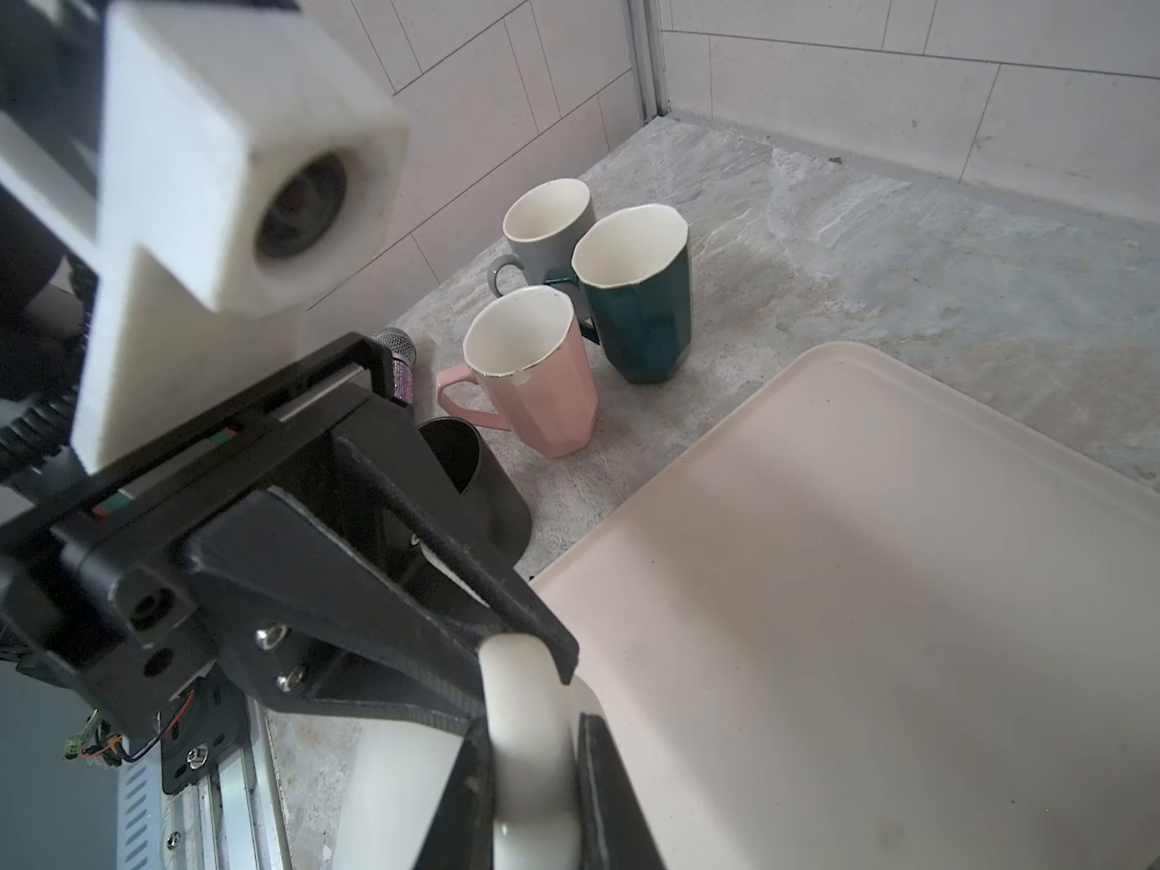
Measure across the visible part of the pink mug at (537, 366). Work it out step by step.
Actual span ≈ 10.4 cm
Edges: (465, 335), (595, 392)
Apparent span = √((595 - 465)² + (392 - 335)²) = 142 px
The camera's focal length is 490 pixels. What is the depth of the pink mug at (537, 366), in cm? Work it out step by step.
Distance from the camera = focal length × actual span / apparent span = 490 × 10.4 / 142 = 35.9 cm
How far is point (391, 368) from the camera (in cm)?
15.7
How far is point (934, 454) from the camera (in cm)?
31.3
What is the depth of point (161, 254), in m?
0.067
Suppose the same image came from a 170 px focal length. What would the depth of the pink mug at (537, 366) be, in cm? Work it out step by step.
Distance from the camera = focal length × actual span / apparent span = 170 × 10.4 / 142 = 12.5 cm
